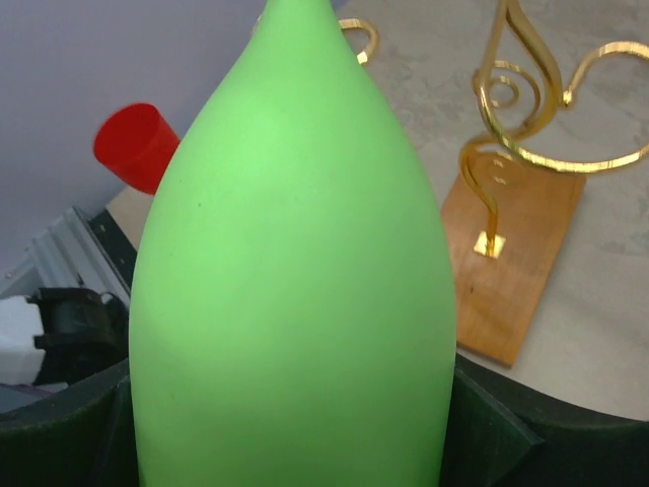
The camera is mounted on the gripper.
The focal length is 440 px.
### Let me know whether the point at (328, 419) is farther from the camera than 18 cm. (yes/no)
no

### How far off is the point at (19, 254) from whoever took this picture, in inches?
24.9 in

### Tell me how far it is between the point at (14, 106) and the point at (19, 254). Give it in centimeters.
22.9 cm

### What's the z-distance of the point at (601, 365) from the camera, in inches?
15.4 in

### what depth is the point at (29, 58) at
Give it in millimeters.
503 mm

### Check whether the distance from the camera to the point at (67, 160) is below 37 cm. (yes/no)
no

